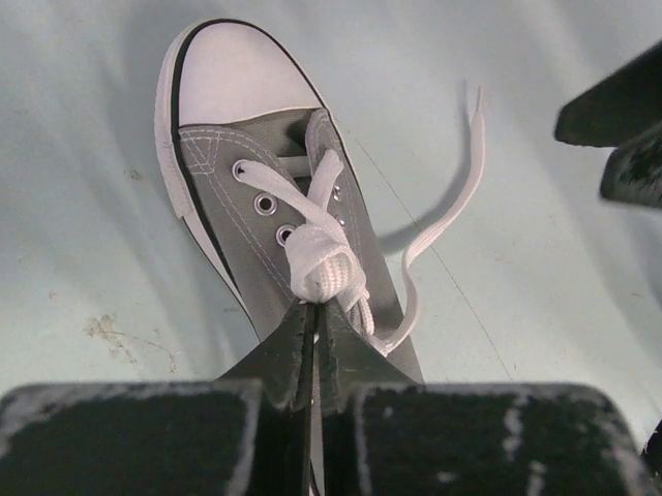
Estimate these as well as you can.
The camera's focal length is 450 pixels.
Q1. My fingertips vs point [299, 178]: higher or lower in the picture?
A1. lower

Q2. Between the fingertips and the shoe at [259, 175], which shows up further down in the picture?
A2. the fingertips

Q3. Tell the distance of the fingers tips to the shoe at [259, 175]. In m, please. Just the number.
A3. 0.058

